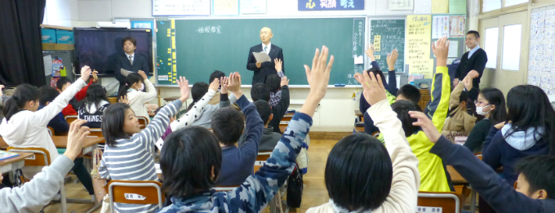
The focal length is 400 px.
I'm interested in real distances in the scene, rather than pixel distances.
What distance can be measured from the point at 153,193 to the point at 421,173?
1.35 metres

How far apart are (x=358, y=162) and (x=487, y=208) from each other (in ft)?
5.54

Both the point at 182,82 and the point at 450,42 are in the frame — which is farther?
the point at 450,42

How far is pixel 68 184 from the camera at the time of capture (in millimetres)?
4117

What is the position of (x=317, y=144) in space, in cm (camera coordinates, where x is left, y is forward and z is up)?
(-59, 595, -57)

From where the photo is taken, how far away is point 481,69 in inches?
204

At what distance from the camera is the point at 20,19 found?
516 cm

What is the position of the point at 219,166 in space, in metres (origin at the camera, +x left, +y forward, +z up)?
(0.17, 1.16, -0.17)

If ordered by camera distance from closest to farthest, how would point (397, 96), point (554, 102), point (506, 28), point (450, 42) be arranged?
point (397, 96) → point (554, 102) → point (506, 28) → point (450, 42)

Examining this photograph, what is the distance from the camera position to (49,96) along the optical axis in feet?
12.8

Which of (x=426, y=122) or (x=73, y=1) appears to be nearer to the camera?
(x=426, y=122)

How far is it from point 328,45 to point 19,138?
166 inches

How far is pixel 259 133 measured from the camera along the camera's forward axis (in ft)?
6.77

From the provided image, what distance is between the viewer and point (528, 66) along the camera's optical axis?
4.36 meters

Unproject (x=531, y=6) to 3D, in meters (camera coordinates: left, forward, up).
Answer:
(-2.70, 4.27, 1.06)

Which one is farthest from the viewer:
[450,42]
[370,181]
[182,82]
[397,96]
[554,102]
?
[450,42]

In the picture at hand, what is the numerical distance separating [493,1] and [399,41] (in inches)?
50.8

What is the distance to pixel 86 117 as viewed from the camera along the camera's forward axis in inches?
150

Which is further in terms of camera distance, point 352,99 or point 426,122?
point 352,99

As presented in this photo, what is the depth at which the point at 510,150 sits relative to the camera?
2.03 meters

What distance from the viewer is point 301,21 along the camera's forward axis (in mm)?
5988

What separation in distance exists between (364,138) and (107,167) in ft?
5.57

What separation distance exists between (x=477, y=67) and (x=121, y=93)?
4.42 metres
